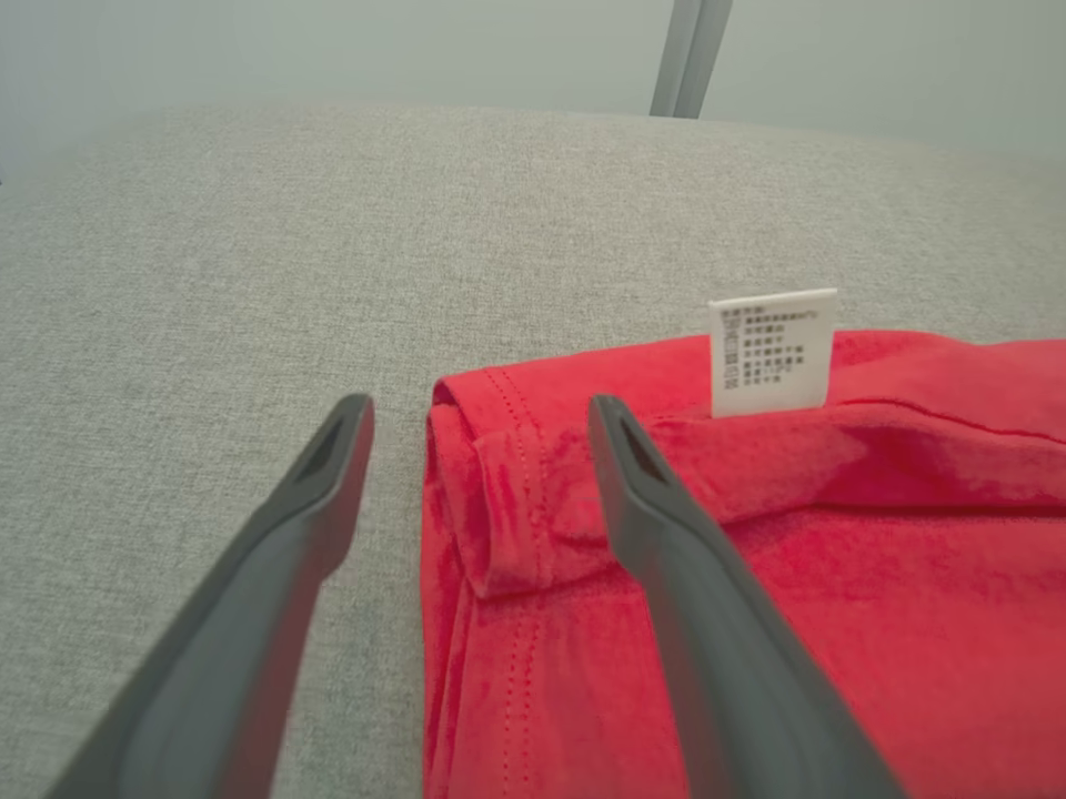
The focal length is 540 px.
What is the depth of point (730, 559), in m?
0.070
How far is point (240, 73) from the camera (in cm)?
69.5
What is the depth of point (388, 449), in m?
0.173
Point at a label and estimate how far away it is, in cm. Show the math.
Location: (771, 351)
Opposite edges: (712, 358), (832, 347)
Apparent size = sqrt((832 - 712)^2 + (358 - 347)^2) = 121 px
Physical size ≈ 2.7 cm
Depth = focal length * physical size / apparent size = 540 * 2.7 / 121 = 12.0 cm
